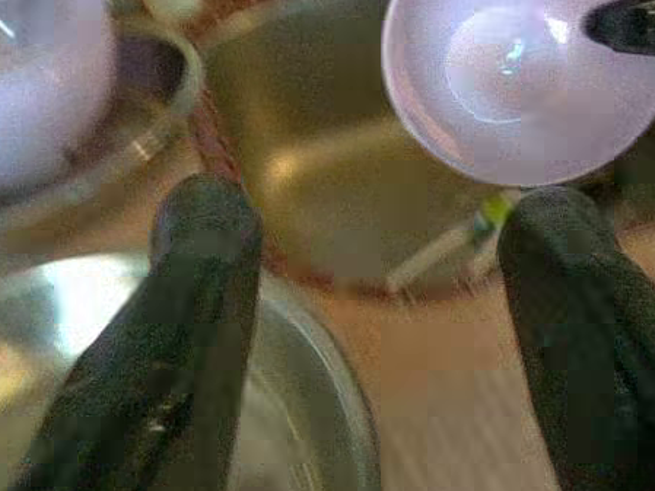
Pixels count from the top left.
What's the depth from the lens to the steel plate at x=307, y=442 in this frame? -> 16.0 cm or so.
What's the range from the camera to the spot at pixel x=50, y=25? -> Approximately 28.9 cm.
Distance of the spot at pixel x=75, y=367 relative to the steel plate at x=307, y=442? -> Best guess: 10.4 cm.
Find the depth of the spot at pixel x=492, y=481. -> About 14.8 cm from the camera.
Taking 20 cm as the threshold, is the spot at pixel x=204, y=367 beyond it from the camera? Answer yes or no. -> No.
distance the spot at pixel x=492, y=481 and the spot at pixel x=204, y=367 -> 10.7 cm or so.
